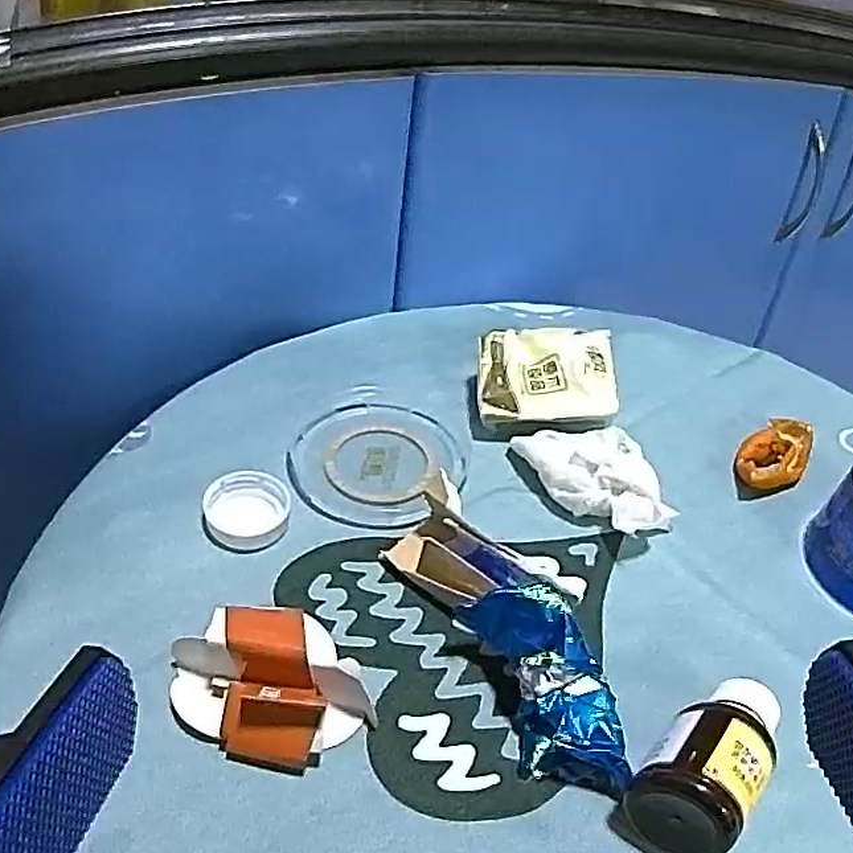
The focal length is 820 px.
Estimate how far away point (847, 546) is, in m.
0.36
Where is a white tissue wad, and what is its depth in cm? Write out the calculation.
Position in the image: (599, 476)
Edges: (561, 506), (636, 444)
Size in pixels = √((636 - 561)² + (506 - 444)²) = 97 px
Physical size ≈ 4.8 cm
Distance from the camera = focal length × physical size / size in pixels = 820 × 4.8 / 97 = 40.6 cm
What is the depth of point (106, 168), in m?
0.37
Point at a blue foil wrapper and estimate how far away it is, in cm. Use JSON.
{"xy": [570, 733], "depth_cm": 27.7}
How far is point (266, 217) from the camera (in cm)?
43.3
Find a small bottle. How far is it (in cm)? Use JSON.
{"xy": [687, 806], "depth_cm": 24.8}
